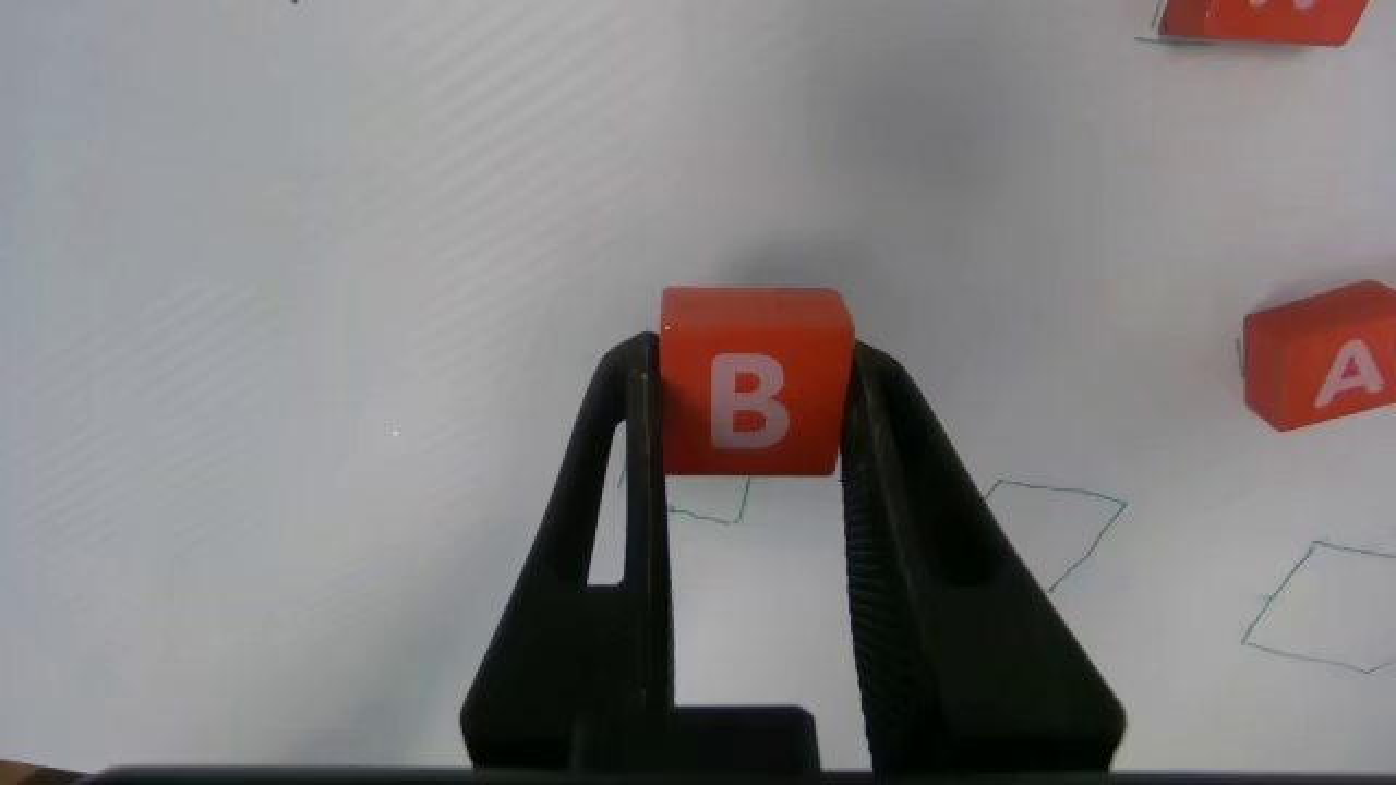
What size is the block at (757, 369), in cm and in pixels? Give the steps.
Actual size ≈ 3.1 cm
Endpoints: (757, 288), (757, 474)
Size in the image = 474 - 288 = 186 px
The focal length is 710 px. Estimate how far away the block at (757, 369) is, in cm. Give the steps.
Depth = focal length * actual size / size in the image = 710 * 3.1 / 186 = 11.8 cm
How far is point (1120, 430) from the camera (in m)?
0.199
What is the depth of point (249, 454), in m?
0.214
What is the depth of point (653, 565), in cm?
8.2
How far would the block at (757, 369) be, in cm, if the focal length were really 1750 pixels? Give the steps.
Depth = focal length * actual size / size in the image = 1750 * 3.1 / 186 = 29.2 cm
